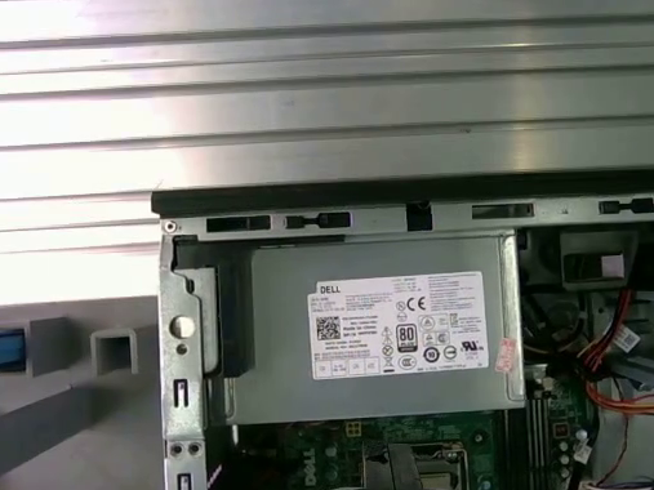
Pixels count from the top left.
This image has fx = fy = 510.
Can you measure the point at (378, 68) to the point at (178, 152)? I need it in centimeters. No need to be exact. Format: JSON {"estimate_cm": 16}
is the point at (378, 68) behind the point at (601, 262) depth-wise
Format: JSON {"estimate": true}
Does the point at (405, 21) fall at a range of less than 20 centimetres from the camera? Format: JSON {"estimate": false}
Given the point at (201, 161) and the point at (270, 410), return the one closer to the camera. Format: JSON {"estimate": "point at (270, 410)"}
